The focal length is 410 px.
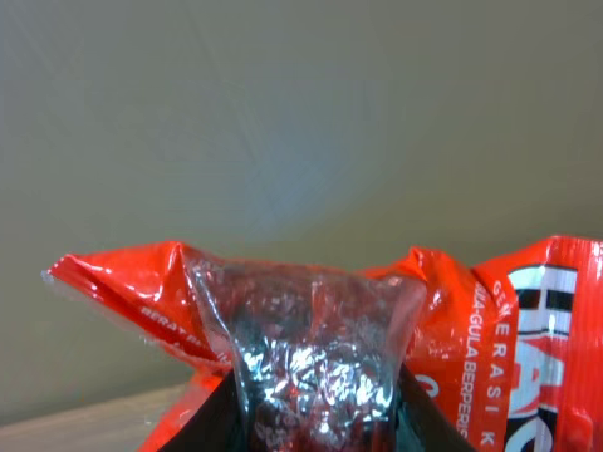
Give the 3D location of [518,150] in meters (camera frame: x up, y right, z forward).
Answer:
(0.050, 0.143, 0.260)

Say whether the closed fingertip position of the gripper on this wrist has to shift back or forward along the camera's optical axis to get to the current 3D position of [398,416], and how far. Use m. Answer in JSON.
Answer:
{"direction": "back", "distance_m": 0.027}

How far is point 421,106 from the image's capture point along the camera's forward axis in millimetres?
240

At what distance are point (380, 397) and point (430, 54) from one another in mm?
201

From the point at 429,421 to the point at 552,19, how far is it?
234 mm

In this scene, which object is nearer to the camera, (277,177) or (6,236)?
(277,177)

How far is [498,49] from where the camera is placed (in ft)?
0.720

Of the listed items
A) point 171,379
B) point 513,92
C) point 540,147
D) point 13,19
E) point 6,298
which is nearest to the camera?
point 13,19

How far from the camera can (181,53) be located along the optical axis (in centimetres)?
21.8

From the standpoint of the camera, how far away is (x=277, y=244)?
306 mm

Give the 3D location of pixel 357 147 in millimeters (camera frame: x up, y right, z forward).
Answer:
(50, 36, 256)

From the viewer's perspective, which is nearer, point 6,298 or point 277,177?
point 277,177

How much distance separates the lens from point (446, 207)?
289 mm

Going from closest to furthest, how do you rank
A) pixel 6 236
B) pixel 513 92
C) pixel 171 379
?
pixel 513 92
pixel 6 236
pixel 171 379

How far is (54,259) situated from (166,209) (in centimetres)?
10.1

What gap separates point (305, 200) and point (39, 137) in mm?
166

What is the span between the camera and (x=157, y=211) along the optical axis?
0.284 meters

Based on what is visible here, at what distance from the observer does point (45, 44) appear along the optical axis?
8.44 inches

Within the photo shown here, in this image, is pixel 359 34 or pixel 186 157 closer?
pixel 359 34

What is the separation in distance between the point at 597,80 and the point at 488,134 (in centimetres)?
6.7

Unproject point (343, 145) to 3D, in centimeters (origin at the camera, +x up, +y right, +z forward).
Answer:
(5.1, 2.7, 25.5)

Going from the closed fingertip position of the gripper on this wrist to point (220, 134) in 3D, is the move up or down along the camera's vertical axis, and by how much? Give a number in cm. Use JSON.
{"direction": "up", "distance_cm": 9.0}

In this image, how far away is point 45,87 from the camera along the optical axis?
0.229m

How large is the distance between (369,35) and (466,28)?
0.052m

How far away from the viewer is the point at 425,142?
0.838ft

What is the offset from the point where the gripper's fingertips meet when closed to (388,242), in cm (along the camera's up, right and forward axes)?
(2.2, 6.2, 21.4)

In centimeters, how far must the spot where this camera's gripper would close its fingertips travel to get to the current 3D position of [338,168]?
18.7
